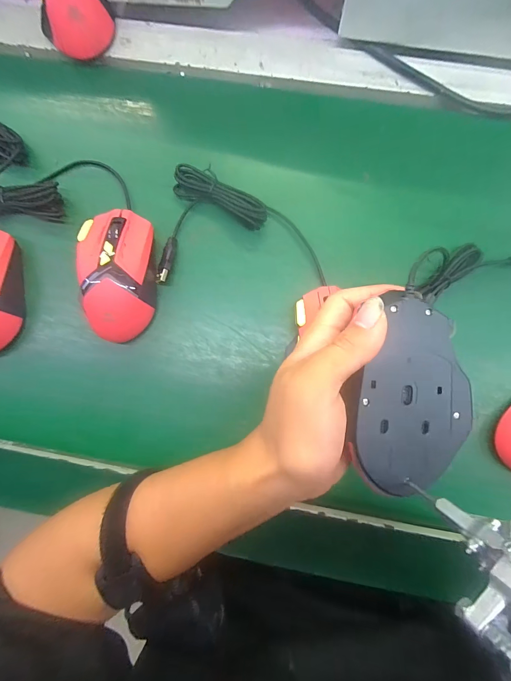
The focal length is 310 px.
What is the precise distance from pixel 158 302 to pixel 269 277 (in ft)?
0.364

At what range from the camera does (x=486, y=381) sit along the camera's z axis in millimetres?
284

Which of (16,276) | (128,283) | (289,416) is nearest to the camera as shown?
(289,416)

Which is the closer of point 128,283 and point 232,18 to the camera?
point 128,283

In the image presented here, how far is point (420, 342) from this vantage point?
178 millimetres

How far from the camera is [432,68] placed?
12.34 inches

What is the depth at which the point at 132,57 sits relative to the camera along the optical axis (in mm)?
344

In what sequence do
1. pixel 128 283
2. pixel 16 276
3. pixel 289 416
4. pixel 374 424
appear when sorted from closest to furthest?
pixel 289 416
pixel 374 424
pixel 128 283
pixel 16 276

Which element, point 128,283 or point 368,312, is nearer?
point 368,312

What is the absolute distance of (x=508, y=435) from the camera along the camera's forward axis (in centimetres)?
26.3

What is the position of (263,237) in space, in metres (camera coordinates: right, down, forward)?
(0.008, -0.104, 0.310)

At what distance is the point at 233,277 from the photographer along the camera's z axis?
30.9cm

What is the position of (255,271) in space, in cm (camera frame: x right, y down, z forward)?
(0.0, -6.8, 30.7)

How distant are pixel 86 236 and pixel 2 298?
0.104 meters

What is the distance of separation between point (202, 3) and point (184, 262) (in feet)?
0.867

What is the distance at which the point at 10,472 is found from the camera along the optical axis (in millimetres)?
397

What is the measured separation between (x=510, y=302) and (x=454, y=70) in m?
0.244

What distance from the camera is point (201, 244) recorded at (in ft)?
1.030

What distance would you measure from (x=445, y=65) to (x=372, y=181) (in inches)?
4.77

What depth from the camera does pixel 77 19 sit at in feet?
1.044

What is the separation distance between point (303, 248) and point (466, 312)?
6.41 inches

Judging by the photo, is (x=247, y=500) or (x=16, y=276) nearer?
(x=247, y=500)

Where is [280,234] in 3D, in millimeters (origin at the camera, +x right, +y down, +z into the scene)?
(25, -105, 307)
